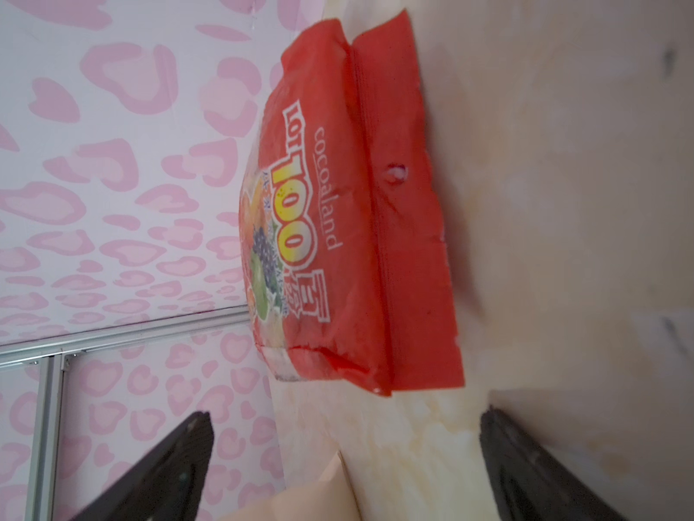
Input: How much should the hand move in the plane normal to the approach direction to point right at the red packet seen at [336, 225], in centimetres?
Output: 0.1 centimetres left, then 5.4 centimetres up.
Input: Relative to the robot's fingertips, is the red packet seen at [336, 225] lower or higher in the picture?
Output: Higher.
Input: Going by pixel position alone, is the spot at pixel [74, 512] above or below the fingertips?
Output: Below.
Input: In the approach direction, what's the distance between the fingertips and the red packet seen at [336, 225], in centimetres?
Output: 3.0 centimetres.
